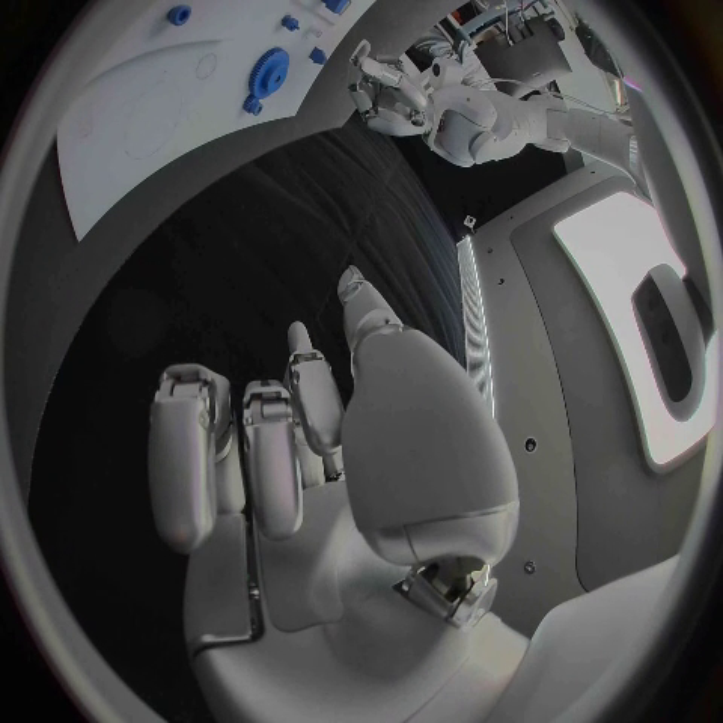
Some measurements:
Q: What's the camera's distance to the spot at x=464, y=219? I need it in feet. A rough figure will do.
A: 8
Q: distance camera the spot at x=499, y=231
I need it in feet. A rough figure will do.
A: 7
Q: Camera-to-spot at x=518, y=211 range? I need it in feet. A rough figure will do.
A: 6
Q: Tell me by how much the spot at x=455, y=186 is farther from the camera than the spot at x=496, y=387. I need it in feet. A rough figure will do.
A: 3
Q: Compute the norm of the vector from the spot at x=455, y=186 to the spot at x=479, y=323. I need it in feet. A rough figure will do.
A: 6
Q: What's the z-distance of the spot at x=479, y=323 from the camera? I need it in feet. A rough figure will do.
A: 6
